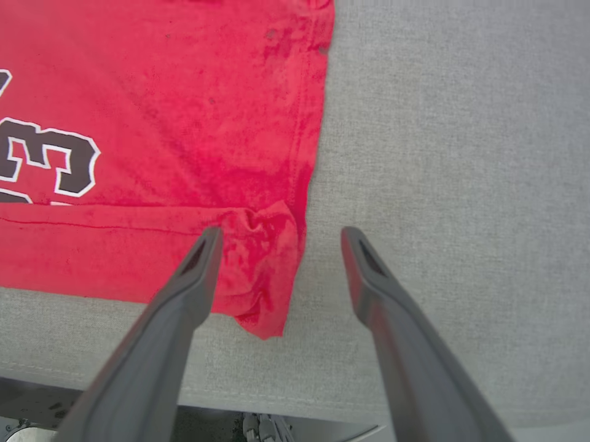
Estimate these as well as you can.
1. Not the pixel distance, the real one: how far is the point at (x=13, y=297) from the point at (x=496, y=274) in centimetres?
Around 32.7 cm, point to point.
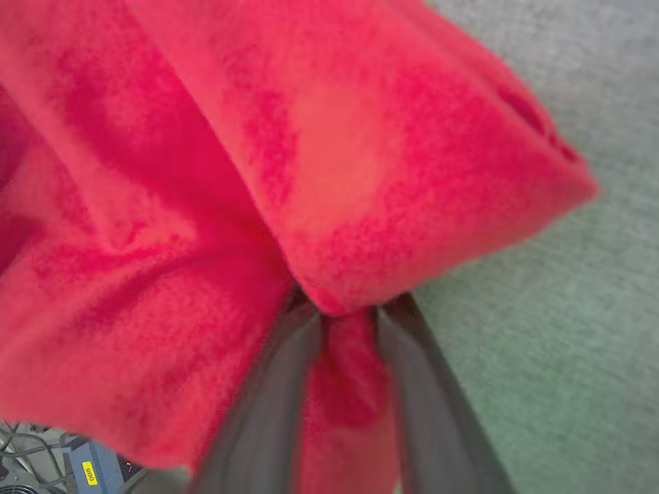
2. Not the pixel distance, the real one: how far is the point at (x=648, y=463) from the point at (x=570, y=421) in centimetres?
Around 1.9 cm, point to point.
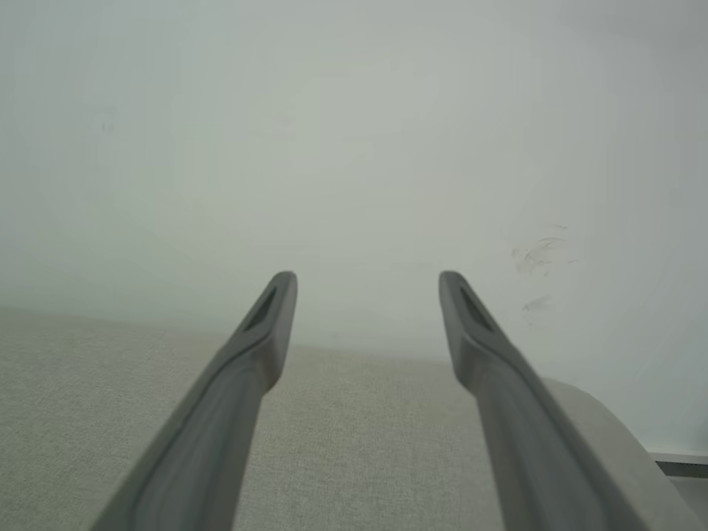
3. Not the pixel distance, the real one: how far is the point at (x=68, y=45) from the point at (x=394, y=102) in centimetres?
Around 51.7 cm, point to point.
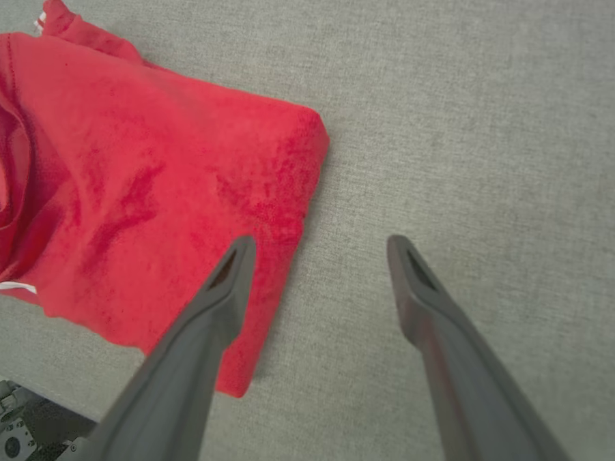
4. Not the pixel distance, the real one: how far is the point at (x=10, y=228) from the point at (x=339, y=242) in centimetres?
Around 16.5 cm, point to point.
